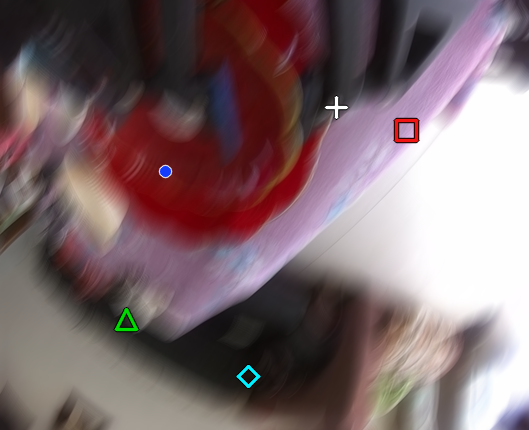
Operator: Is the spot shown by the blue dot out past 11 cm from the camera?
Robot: Yes.
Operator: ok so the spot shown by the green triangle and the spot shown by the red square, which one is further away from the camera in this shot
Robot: The spot shown by the green triangle.
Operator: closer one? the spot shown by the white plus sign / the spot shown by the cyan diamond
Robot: The spot shown by the white plus sign.
